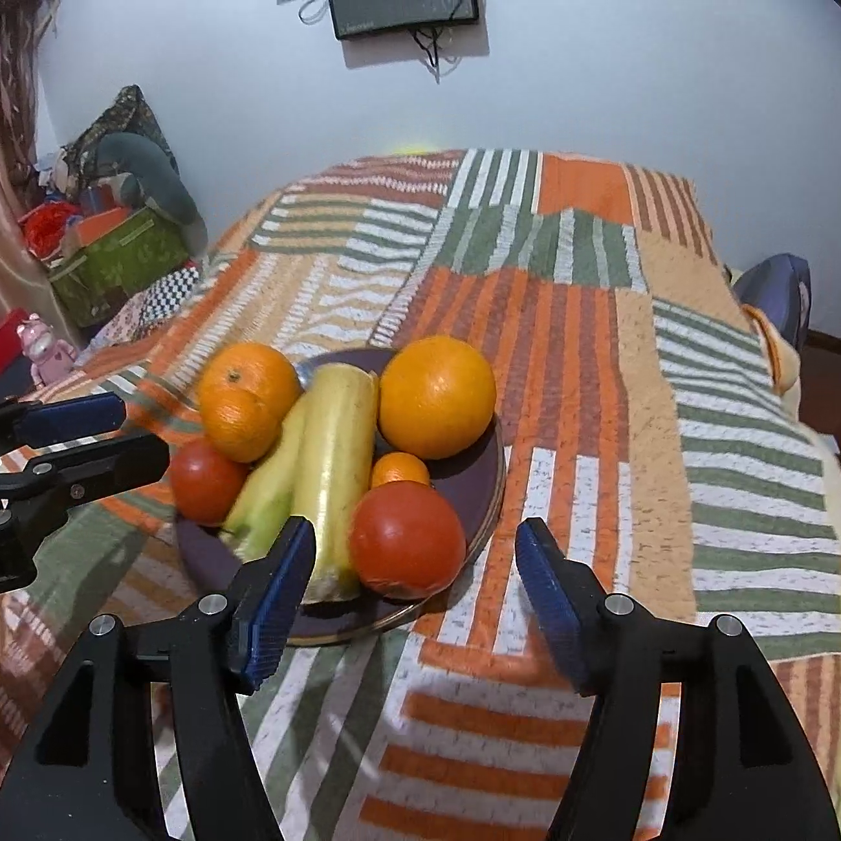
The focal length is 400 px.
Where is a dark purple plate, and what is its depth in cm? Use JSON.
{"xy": [473, 480], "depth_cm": 19.2}
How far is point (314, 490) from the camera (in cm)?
16.4
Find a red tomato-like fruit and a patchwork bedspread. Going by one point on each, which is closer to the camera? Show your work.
Red tomato-like fruit: at (408, 547), depth ≈ 13.2 cm
Patchwork bedspread: at (656, 447), depth ≈ 19.5 cm
Depths: 13.2 < 19.5
Closer to the camera: red tomato-like fruit
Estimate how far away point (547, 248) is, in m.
0.331
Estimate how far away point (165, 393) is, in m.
0.281
